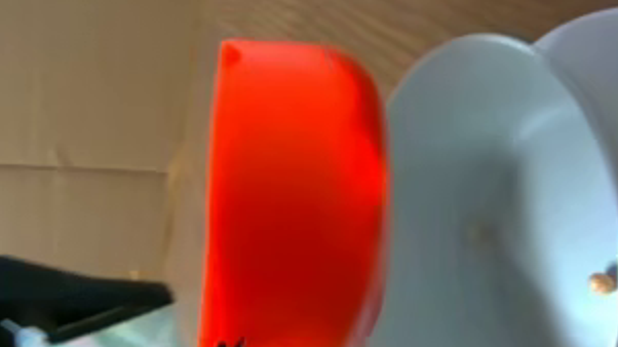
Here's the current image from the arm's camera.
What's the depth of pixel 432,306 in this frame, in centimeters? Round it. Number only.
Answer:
25
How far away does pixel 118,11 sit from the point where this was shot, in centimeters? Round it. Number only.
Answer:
89
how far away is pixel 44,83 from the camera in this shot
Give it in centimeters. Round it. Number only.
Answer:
89
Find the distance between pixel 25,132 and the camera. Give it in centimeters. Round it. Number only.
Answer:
91
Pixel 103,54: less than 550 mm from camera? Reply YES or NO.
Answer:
NO
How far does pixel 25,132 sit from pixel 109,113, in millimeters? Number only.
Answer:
125
